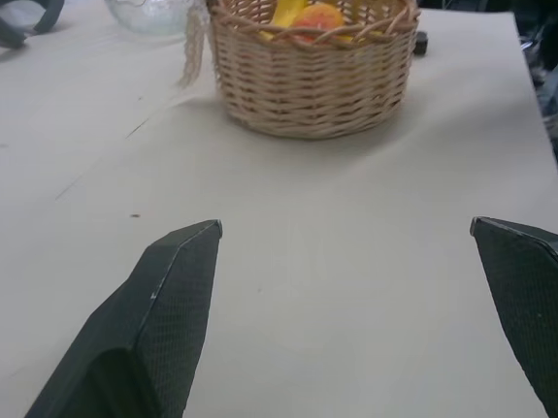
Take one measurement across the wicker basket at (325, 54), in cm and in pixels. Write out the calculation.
Real size ≈ 17.4 cm
Edge pixels: (213, 54), (411, 54)
Apparent size = 411 − 213 = 198 px
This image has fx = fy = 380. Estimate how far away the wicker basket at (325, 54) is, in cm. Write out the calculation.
Distance from the camera = focal length × real size / apparent size = 380 × 17.4 / 198 = 33.4 cm
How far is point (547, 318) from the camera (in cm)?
7.2
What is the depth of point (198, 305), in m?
0.082
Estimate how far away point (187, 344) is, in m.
0.075
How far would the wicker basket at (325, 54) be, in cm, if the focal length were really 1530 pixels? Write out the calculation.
Distance from the camera = focal length × real size / apparent size = 1530 × 17.4 / 198 = 134.5 cm
